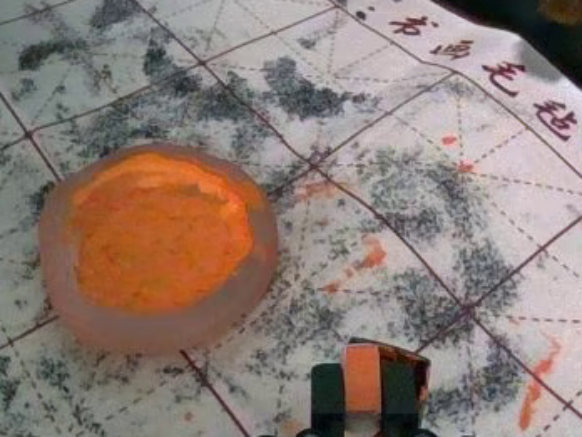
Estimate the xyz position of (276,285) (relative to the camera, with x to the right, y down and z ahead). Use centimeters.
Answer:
(-0.5, 2.7, 27.2)

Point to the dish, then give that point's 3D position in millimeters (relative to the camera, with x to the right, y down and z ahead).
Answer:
(156, 248), at (-53, 12, 267)

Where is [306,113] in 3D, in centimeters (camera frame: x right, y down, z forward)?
(0.8, -5.5, 33.9)

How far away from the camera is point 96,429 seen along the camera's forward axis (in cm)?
23.7

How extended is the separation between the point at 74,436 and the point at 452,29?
29.4 cm

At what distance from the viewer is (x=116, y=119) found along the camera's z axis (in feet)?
1.100

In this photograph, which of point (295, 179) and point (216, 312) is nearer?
point (216, 312)

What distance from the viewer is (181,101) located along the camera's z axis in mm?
344

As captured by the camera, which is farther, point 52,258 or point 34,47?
point 34,47

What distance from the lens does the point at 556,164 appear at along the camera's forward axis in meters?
0.312

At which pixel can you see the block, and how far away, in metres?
(363, 379), 0.153 metres

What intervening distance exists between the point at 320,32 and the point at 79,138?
0.493 ft

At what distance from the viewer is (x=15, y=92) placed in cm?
34.5

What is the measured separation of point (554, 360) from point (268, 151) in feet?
0.519

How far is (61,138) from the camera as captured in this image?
324 millimetres

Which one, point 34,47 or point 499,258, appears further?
point 34,47

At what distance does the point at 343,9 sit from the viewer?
0.399 meters

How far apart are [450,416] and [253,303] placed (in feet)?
0.276

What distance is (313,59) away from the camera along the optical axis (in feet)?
1.206
